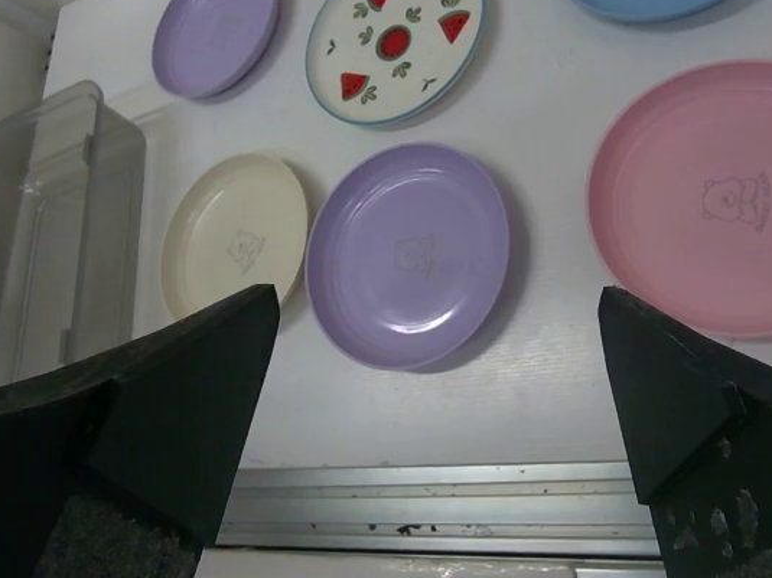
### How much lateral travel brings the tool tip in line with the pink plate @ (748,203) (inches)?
Right: 8.3 in.

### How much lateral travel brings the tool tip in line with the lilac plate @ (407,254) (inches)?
Left: 1.6 in.

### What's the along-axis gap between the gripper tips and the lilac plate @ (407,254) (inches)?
About 8.9 in.

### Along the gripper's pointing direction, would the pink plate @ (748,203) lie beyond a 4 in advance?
Yes.

